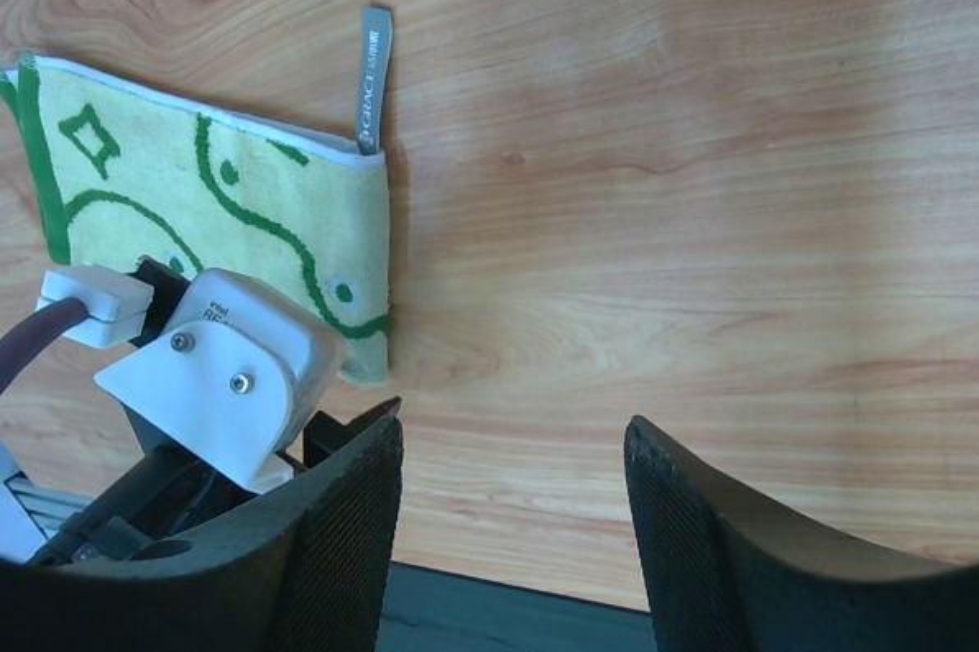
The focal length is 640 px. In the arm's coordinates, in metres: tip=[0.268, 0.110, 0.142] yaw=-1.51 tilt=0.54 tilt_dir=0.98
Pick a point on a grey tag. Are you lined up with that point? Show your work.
Grey tag: pixel (378, 27)
Where the gripper would land: (657, 243)
Error right in the picture ≈ -0.118 m
Error up in the picture ≈ 0.074 m
Picture right, in the arm's axes = (cos(yaw), sin(yaw)) = (cos(-1.51), sin(-1.51)) = (0.061, -0.998)
Picture up, in the arm's axes = (-sin(yaw), cos(yaw)) = (0.998, 0.061)
Move = error right × picture right + error up × picture up = -0.118 × (0.061, -0.998) + 0.074 × (0.998, 0.061) = (0.067, 0.122) m
New position = tip + move = (0.268, 0.110) + (0.067, 0.122) = (0.335, 0.232) m
Distance to move = √(0.067² + 0.122²) = 0.139 m
Lined up (within 0.02 m)? 0.139 ≥ 0.02, so no
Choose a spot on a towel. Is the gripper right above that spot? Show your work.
Towel: pixel (173, 179)
Where the gripper would land: (657, 243)
Error right in the picture ≈ -0.240 m
Error up in the picture ≈ 0.004 m
Picture right, in the arm's axes = (cos(yaw), sin(yaw)) = (cos(-1.51), sin(-1.51)) = (0.061, -0.998)
Picture up, in the arm's axes = (-sin(yaw), cos(yaw)) = (0.998, 0.061)
Move = error right × picture right + error up × picture up = -0.240 × (0.061, -0.998) + 0.004 × (0.998, 0.061) = (-0.011, 0.240) m
New position = tip + move = (0.268, 0.110) + (-0.011, 0.240) = (0.257, 0.350) m
Distance to move = √((-0.011)² + 0.240²) = 0.240 m
Lined up (within 0.02 m)? 0.240 ≥ 0.02, so no
